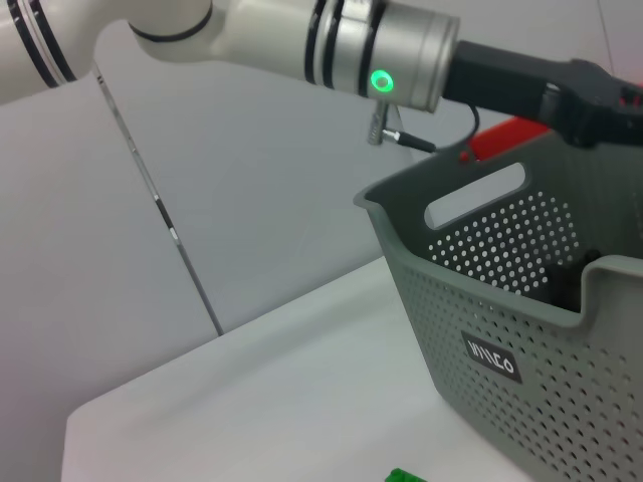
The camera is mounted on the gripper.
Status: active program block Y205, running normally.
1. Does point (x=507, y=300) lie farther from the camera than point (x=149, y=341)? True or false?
false
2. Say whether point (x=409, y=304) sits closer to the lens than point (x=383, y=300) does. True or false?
true
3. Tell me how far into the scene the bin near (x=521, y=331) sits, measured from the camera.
33.3 cm
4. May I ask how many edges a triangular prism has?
Nine edges.
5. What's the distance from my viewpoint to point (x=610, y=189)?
56.1 cm
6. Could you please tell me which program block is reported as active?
The active program block is Y205.
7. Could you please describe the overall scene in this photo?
A white robot arm with a glowing green ring light and a black end section reaches across the top of the view, above a white surface. On the right is a grey-green perforated basket with a dark label, with something red near its rim and something dark inside. Pale panels form the background, and a small part of a green object shows at the bottom edge.
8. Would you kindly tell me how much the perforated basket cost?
I'm sorry, but the photo doesn't show what the basket cost.
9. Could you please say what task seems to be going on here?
It looks as though a robot arm is putting a red object into a container or taking it out.
